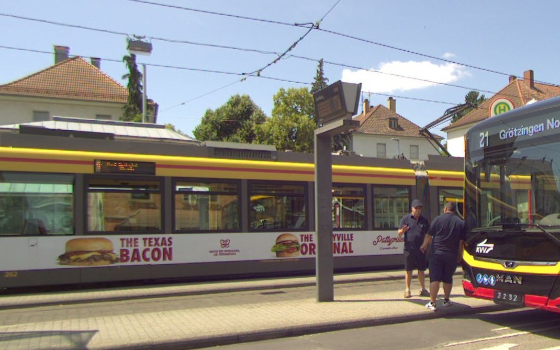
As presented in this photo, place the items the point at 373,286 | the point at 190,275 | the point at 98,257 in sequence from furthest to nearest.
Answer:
the point at 190,275 → the point at 98,257 → the point at 373,286

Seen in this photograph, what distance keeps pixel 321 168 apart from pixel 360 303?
2310 millimetres

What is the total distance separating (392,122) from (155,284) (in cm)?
5199

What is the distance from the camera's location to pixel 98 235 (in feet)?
38.9

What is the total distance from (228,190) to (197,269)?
1.94 meters

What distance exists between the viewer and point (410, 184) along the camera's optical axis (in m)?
14.9

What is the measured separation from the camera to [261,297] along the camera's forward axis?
32.3 ft

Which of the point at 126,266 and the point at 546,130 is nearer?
the point at 546,130

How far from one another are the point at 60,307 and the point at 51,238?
7.42 feet

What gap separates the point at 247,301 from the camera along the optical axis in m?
9.56

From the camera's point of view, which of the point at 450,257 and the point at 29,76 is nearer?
the point at 450,257

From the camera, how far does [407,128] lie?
59479 mm

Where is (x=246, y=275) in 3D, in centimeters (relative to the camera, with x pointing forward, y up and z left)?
(1390, -258, 87)

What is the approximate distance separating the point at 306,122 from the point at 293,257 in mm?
35903

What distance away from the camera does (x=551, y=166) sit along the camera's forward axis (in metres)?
6.19

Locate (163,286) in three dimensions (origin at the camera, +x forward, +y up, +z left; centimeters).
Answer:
(1101, -221, 235)

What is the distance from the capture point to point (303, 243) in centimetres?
1350

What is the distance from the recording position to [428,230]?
7.77 meters

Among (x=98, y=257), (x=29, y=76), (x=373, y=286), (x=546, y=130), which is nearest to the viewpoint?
(x=546, y=130)

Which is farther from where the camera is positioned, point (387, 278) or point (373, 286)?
point (387, 278)

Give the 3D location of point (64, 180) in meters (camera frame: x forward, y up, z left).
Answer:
(14.02, -0.18, 5.30)

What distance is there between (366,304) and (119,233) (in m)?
6.31

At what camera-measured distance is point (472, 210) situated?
304 inches
